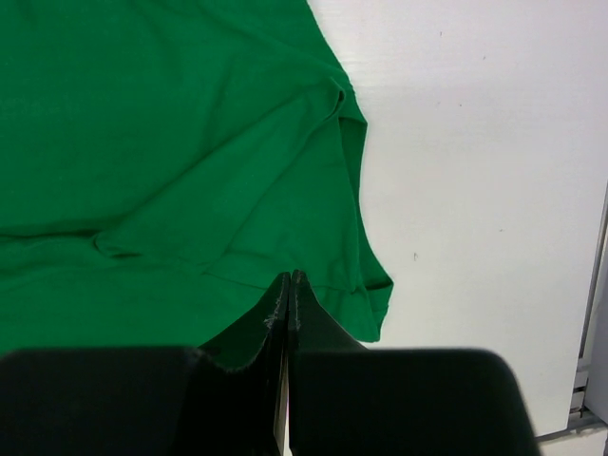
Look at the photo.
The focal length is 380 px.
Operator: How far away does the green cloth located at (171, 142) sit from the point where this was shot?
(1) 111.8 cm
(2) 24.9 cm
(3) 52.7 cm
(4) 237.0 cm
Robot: 2
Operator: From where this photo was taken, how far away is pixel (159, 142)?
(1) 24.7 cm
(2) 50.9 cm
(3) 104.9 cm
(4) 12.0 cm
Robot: 1
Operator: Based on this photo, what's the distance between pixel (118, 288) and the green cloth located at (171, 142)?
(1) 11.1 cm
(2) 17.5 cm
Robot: 1
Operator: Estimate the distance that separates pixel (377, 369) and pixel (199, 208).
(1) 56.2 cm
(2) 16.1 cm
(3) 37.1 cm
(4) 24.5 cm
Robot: 4
